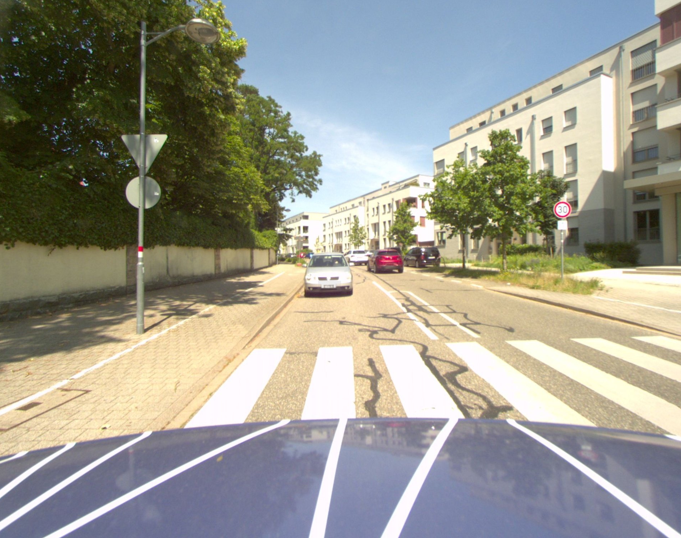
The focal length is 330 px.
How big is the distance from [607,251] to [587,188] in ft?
23.4

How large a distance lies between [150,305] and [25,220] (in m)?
3.33

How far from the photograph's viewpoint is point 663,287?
36.9ft

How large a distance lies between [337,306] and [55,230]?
7.06 m

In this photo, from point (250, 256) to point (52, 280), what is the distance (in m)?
13.7

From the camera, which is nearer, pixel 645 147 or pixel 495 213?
pixel 495 213

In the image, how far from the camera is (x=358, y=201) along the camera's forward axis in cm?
7021

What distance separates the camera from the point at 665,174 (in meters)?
15.5

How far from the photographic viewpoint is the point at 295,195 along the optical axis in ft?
121

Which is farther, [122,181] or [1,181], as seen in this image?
[122,181]

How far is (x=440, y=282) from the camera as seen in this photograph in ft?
49.7

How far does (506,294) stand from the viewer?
422 inches

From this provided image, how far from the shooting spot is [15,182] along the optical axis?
666 centimetres

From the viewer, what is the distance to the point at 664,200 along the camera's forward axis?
15651mm

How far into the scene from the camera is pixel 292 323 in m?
7.65

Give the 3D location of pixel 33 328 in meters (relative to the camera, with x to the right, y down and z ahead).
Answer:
(-6.40, 1.22, 6.93)

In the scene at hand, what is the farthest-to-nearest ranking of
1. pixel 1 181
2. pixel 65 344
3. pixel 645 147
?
pixel 645 147 > pixel 1 181 > pixel 65 344

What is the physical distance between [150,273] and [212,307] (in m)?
3.63

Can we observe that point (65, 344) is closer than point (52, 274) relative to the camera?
Yes

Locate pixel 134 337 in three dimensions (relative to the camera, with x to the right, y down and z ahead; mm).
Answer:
(-3884, 1274, 6259)

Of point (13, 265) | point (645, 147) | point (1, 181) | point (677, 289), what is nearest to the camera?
point (1, 181)

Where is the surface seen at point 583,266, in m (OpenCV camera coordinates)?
(12.16, -0.13, 16.20)

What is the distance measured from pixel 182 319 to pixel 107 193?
4530 mm
